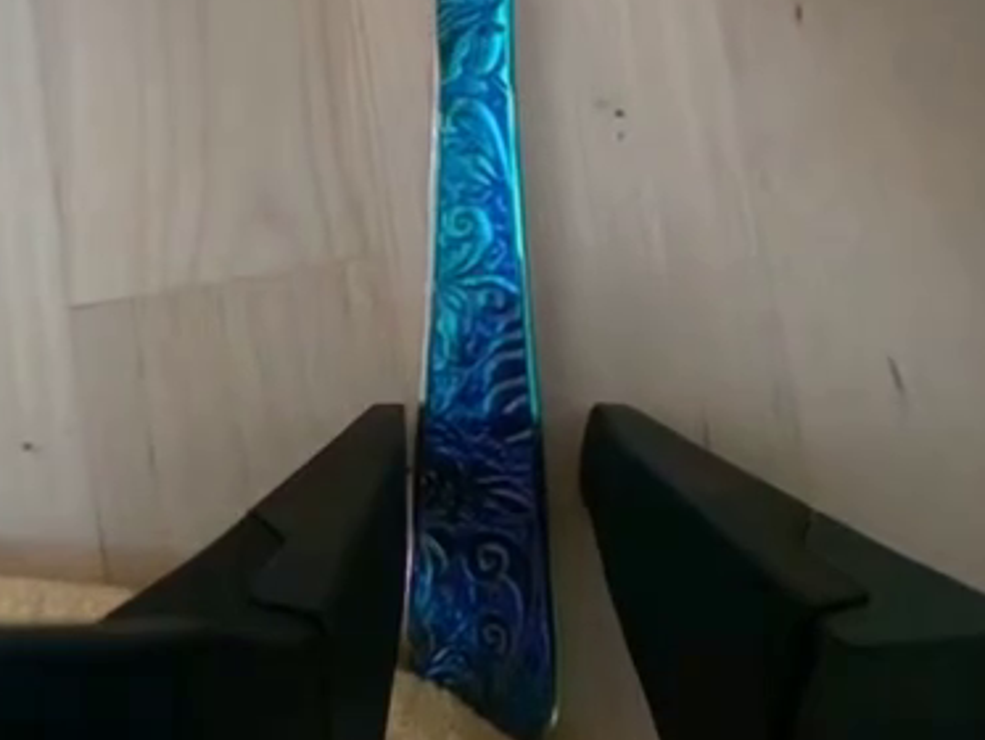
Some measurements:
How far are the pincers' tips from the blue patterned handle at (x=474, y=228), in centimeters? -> 3 centimeters
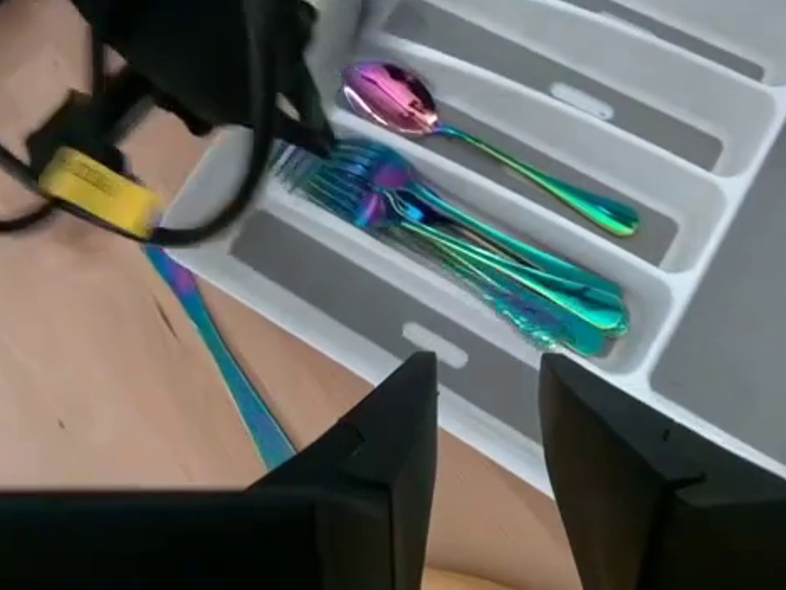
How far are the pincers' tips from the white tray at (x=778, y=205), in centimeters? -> 29 centimeters
